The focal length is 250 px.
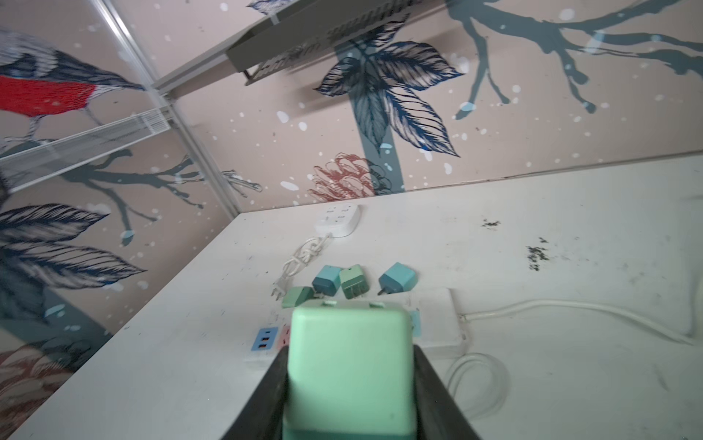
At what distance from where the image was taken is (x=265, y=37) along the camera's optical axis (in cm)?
41.1

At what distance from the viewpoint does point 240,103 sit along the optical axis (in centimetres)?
69.6

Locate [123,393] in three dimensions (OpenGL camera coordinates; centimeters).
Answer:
(-38.2, -27.8, -41.4)

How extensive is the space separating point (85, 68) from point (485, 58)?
3.005ft

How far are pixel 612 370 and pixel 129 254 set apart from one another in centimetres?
93.9

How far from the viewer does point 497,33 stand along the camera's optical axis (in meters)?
0.446

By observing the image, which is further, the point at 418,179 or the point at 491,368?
the point at 418,179

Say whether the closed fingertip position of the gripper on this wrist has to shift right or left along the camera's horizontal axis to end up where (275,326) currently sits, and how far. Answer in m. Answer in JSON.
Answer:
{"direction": "left", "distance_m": 0.114}

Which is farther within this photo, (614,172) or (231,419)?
(614,172)

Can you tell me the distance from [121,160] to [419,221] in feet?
2.552

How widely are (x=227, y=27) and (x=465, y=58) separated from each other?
54.8 cm

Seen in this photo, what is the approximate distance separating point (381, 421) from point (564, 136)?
62.7cm

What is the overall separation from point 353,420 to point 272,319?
402 mm

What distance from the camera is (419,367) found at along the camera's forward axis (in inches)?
3.14

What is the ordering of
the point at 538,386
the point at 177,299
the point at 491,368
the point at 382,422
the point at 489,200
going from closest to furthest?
the point at 382,422 → the point at 538,386 → the point at 491,368 → the point at 489,200 → the point at 177,299

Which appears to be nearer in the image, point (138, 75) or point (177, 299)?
point (177, 299)

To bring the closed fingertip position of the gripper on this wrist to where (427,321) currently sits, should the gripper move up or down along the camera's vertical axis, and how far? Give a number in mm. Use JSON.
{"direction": "down", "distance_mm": 70}

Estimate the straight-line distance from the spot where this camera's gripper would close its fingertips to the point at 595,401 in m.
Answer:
0.282

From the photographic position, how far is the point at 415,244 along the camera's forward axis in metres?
0.464

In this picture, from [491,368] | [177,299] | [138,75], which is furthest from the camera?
[138,75]

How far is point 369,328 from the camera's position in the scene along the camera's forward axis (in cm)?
7.8

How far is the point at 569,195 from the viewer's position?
1.419ft

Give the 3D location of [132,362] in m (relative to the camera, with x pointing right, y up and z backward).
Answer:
(-0.412, -0.260, -0.466)

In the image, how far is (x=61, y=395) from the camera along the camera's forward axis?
0.461 metres

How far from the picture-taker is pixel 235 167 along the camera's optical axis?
32.80 inches

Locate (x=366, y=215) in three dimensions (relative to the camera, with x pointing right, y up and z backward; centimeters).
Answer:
(3.8, 0.1, -59.9)

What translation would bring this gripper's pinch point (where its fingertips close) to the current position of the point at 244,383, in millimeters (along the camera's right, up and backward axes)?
(-151, -174, -260)
